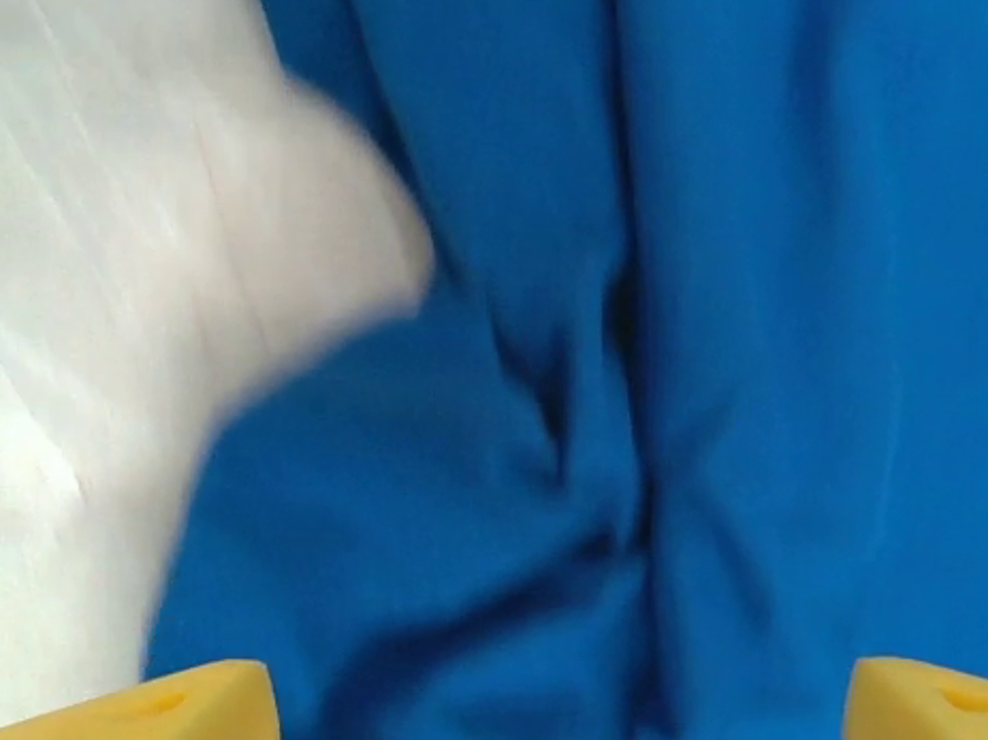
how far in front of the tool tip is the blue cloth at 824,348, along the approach 11.8 cm along the approach axis.
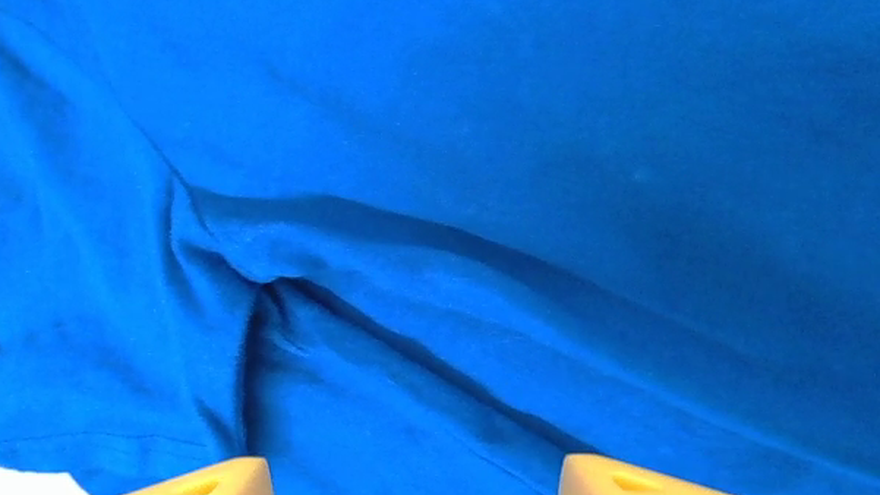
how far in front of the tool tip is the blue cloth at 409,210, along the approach 7.6 cm along the approach axis.
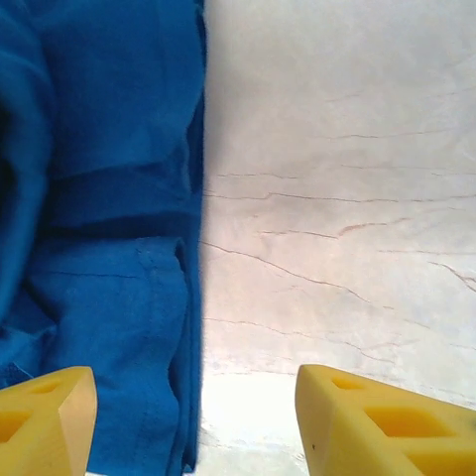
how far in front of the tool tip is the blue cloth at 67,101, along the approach 12.1 cm along the approach axis.
